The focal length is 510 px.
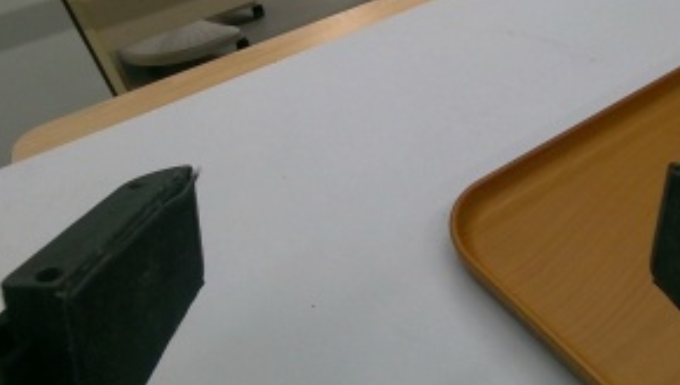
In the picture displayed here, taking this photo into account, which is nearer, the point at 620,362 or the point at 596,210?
the point at 620,362

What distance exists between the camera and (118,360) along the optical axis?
0.073 m

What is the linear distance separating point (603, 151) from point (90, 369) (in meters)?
0.242

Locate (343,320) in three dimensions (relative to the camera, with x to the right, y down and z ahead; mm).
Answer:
(2, 50, 205)

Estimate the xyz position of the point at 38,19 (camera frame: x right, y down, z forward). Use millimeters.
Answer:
(-674, -388, 1153)

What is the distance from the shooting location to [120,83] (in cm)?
132.0

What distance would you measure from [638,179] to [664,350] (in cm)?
8.7

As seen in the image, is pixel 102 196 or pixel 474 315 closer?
pixel 474 315

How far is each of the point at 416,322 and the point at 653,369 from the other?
0.081 metres

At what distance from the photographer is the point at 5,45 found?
1153 mm

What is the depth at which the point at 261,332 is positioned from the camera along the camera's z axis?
20.9cm

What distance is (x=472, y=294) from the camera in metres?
0.202

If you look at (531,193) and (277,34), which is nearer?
(531,193)

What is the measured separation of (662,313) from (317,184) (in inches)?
6.54

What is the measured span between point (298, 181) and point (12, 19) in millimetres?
1165

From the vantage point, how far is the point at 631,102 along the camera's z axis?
25.3cm

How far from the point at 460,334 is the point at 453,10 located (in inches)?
11.94

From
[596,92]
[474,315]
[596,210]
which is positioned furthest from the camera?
[596,92]

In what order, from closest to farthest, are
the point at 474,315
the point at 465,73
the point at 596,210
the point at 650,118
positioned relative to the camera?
the point at 474,315 < the point at 596,210 < the point at 650,118 < the point at 465,73

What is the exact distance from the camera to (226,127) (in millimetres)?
334

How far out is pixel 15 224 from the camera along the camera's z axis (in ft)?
0.976

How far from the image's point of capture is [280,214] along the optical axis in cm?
26.0

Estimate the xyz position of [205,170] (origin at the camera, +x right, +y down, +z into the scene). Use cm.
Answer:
(-7.8, -1.3, 30.3)
